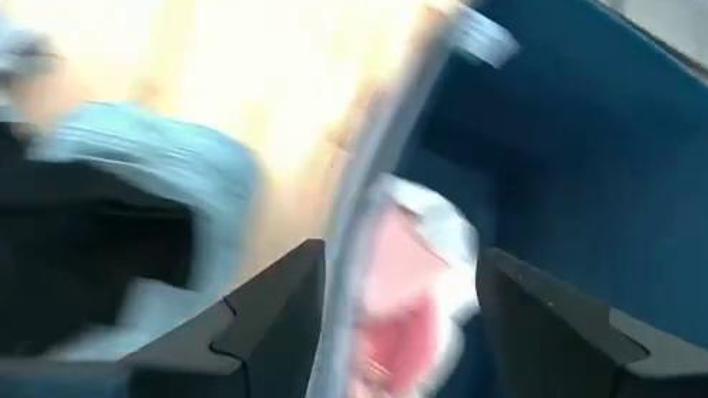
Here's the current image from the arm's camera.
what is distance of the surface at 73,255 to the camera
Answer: 10.9 inches
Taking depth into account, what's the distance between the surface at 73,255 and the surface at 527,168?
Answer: 17.7 inches
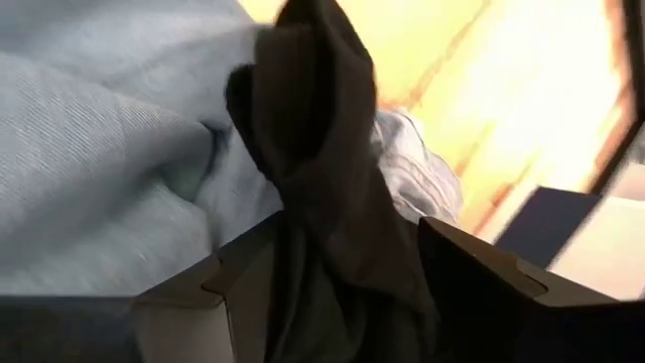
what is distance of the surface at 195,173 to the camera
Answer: 5.4 inches
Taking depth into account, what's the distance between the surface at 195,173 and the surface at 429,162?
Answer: 7.0 inches
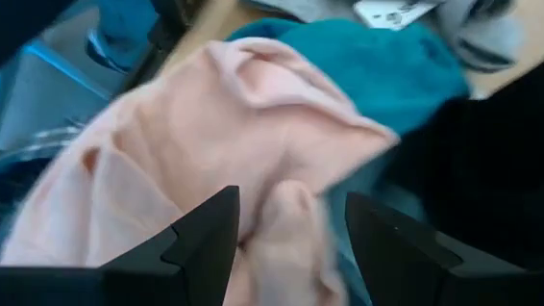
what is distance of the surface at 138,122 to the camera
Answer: 4.9 inches
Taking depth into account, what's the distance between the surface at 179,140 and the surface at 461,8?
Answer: 7.4 inches
